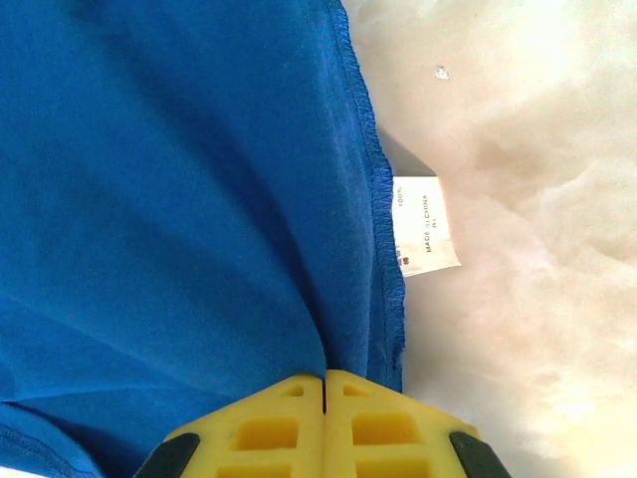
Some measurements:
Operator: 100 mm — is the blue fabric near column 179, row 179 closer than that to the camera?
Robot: no
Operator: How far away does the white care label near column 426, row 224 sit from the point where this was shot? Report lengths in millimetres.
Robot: 133 mm
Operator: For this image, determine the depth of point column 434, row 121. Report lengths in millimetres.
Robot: 132 mm
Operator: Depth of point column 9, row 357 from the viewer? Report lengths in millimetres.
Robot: 172 mm
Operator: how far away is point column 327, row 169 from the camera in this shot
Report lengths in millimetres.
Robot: 127 mm
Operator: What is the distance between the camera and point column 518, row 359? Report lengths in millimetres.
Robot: 124 mm
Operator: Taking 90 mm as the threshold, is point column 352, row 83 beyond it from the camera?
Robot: yes
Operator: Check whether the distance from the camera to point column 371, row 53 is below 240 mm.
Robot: yes
